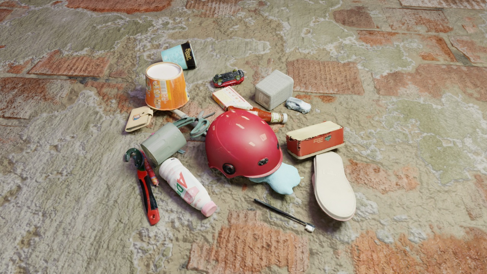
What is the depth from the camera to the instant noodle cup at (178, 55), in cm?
135.4
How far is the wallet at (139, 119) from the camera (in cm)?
114.9
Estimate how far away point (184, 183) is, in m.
0.926
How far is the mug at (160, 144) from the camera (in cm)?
101.4
